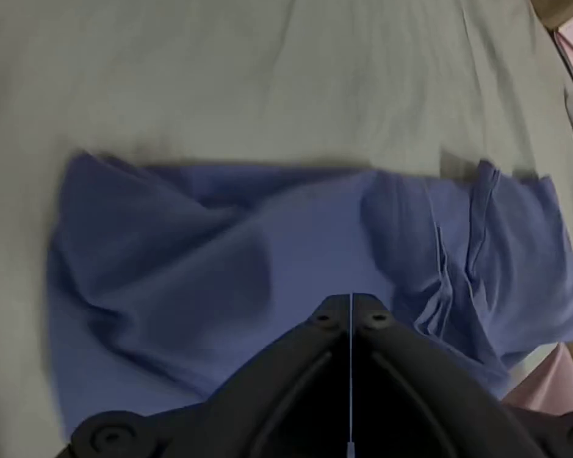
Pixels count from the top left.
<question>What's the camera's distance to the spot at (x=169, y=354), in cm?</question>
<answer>around 14.4cm</answer>
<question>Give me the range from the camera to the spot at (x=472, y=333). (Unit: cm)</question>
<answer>around 20.1cm</answer>
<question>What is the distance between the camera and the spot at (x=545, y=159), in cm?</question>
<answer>around 35.1cm</answer>
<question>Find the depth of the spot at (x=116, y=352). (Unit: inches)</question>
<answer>around 5.5in</answer>
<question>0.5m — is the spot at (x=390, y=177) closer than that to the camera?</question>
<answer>yep</answer>
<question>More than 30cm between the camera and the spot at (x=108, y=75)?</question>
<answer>nope</answer>
